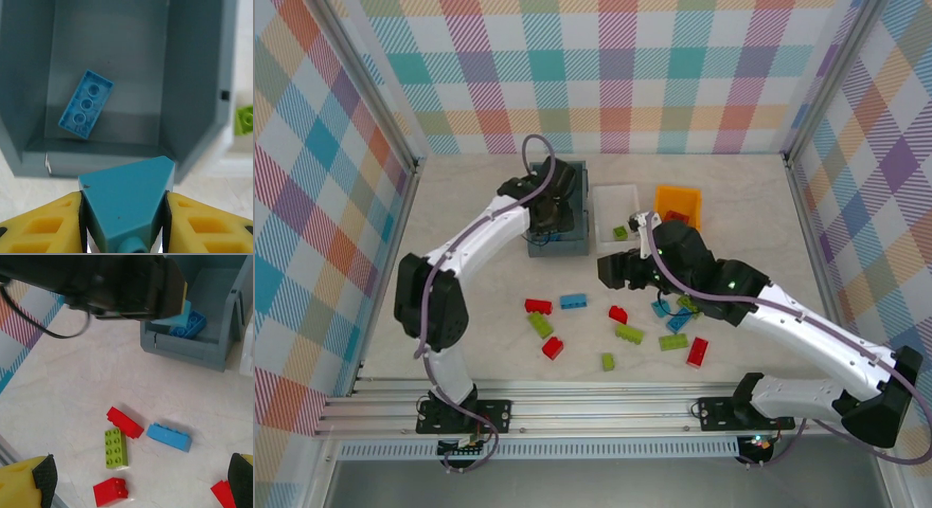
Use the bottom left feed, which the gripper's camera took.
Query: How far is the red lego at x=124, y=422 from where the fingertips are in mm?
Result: 297
